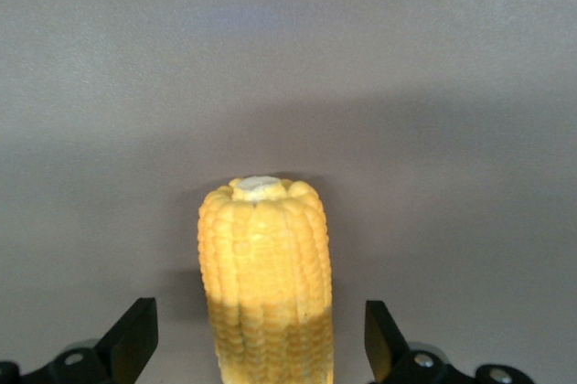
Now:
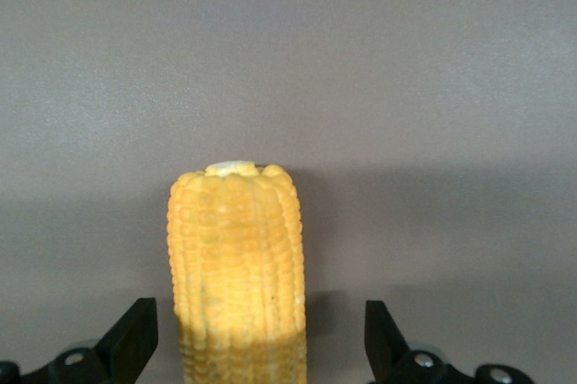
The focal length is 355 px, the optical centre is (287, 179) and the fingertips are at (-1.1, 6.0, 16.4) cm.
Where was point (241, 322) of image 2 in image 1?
[276, 338]
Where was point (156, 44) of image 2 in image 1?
[169, 48]
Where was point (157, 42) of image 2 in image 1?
[170, 46]
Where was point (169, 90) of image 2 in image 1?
[185, 98]
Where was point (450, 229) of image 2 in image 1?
[461, 230]
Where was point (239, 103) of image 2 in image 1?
[256, 109]
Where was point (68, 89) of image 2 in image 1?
[78, 97]
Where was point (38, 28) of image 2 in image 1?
[41, 32]
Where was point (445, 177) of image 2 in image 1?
[455, 184]
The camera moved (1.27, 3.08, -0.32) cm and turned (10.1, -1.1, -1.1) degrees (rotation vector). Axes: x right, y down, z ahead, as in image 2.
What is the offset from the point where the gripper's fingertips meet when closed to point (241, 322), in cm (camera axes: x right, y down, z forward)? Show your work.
In image 1: (276, 338)
Lens distortion: small
Corrected for the turn = (276, 338) rotated by (-10.1, 1.1, 1.1) degrees = (278, 420)
Parallax in y = 420 - 322 = 98 px
Pixels from centre = 420 - 179 = 241 px
Depth = (focal length * move down - pixels from centre * move ahead) / parallax = (355 * 3.08 - 241 * (-0.32)) / 98 = (1093.4 - (-77.12)) / 98 = 1170.52 / 98 = 11.9 cm
Right of the camera = (x - centre x) * depth / focal length = (241 - 287) * 11.9 / 355 = -1.5 cm
Down from the camera = (y - centre y) * depth / focal length = (322 - 179) * 11.9 / 355 = 4.8 cm
Offset = (right, down, depth) - fingertips = (-1.5, 4.8, 11.9) - (-1.1, 6.0, 16.4) = (-0.4, -1.2, -4.5) cm
If I closed now, would that point be between the fingertips? maybe
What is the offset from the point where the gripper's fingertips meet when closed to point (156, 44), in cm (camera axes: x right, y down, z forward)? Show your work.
In image 1: (169, 48)
Lens distortion: small
Corrected for the turn = (169, 48) rotated by (-10.1, 1.1, 1.1) degrees = (184, 114)
Parallax in y = 114 - 44 = 70 px
Pixels from centre = 114 - 179 = -65 px
Depth = (focal length * move down - pixels from centre * move ahead) / parallax = (355 * 3.08 - (-65) * (-0.32)) / 70 = (1093.4 - 20.8) / 70 = 1072.6 / 70 = 15.3 cm
Right of the camera = (x - centre x) * depth / focal length = (156 - 287) * 15.3 / 355 = -5.6 cm
Down from the camera = (y - centre y) * depth / focal length = (44 - 179) * 15.3 / 355 = -5.8 cm
Offset = (right, down, depth) - fingertips = (-5.6, -5.8, 15.3) - (-1.1, 6.0, 16.4) = (-4.5, -11.8, -1.1) cm
If I closed now, would that point be between the fingertips? no
